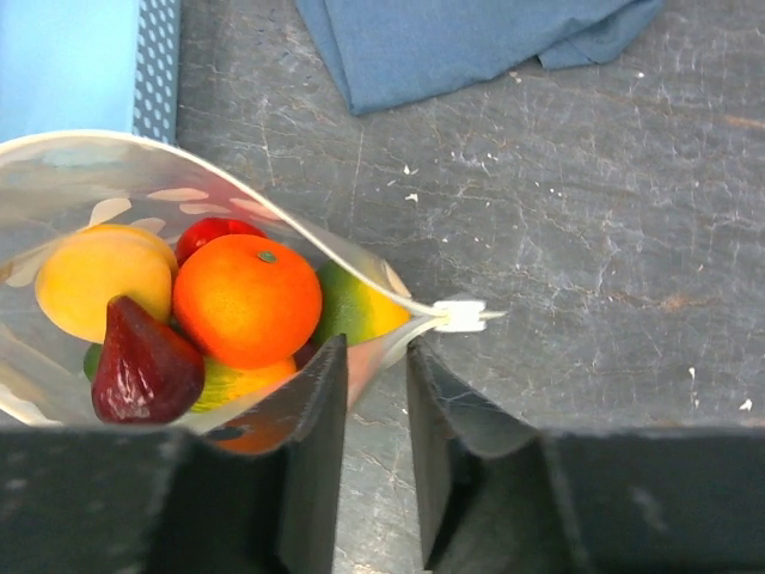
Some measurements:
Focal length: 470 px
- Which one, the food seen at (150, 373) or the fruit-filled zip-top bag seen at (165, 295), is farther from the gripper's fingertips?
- The fruit-filled zip-top bag
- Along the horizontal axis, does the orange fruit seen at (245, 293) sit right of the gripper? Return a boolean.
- False
